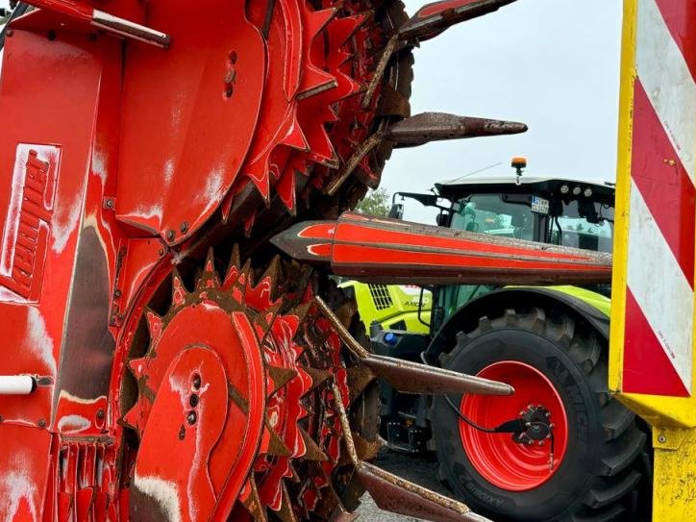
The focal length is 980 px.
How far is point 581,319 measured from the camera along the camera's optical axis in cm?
580

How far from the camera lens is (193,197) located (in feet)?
6.52

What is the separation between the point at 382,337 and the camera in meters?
7.72

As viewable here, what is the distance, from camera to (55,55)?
83.6 inches

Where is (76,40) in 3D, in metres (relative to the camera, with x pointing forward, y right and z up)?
(2.10, -0.60, 0.48)

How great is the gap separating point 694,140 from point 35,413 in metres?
1.35

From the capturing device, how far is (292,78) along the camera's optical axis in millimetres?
1860

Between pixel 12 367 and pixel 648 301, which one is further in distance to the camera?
pixel 12 367

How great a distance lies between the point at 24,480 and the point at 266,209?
29.4 inches

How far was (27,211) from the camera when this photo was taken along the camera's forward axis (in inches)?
82.1

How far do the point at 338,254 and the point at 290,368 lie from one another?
0.25 meters

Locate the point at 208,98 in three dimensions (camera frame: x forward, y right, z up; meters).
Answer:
(1.99, -0.29, 0.33)

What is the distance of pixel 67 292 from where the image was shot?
6.59 ft

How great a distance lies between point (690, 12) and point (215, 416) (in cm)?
108

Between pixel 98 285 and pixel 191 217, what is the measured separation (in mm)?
263

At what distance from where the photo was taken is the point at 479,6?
6.40 ft

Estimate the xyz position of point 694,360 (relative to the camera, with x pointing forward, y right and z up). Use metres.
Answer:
(1.52, 0.51, -0.15)

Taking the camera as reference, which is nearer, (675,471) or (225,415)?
(675,471)

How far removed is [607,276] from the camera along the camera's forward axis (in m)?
1.70

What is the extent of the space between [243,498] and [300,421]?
0.66 ft

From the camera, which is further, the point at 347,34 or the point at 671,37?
the point at 347,34
